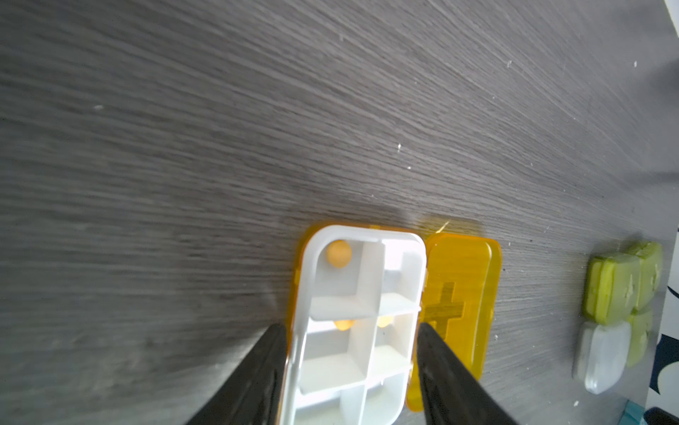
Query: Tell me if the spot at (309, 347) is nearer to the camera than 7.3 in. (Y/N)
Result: Y.
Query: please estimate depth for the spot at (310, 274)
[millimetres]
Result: Roughly 90 mm.
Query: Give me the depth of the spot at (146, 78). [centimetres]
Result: Roughly 7.6 cm.
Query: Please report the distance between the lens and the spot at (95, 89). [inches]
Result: Roughly 2.8 in.
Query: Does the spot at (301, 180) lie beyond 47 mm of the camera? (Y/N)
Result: Y.
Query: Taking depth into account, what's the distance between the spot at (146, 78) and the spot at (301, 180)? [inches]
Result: Roughly 2.3 in.
